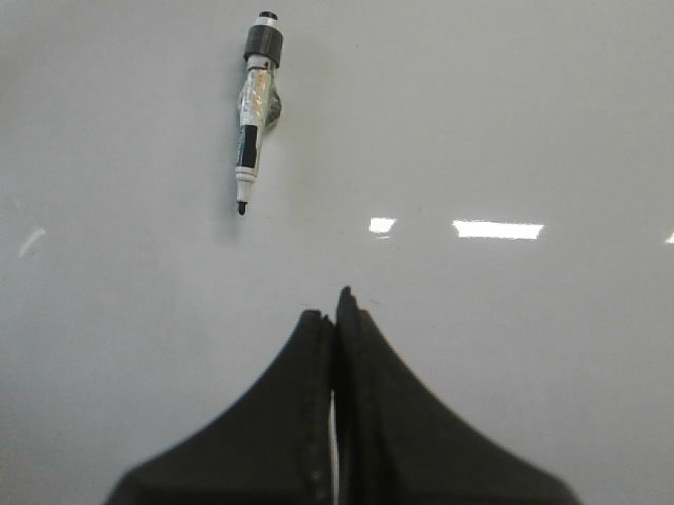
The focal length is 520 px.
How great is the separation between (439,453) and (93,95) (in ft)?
1.24

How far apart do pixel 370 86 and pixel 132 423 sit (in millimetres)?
285

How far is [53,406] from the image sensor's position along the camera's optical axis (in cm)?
34.9

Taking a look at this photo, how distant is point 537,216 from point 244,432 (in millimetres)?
334

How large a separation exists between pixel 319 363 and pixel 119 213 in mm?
306

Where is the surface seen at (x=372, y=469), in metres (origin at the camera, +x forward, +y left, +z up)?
(0.070, -0.005, -0.032)

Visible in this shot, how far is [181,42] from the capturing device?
0.38 metres

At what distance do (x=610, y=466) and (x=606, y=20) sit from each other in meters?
0.31

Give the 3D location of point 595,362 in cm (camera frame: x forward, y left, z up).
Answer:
(35.5, -17.5, -9.1)

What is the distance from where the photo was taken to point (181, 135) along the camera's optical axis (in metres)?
0.37

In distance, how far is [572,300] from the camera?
359 mm

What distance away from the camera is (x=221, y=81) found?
1.218ft

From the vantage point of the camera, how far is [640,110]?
373mm

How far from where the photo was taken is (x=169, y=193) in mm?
364

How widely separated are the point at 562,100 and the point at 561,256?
112mm

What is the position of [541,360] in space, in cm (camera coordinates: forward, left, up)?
(35.5, -13.9, -9.0)

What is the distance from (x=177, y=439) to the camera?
350mm

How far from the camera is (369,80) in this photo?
1.232 ft
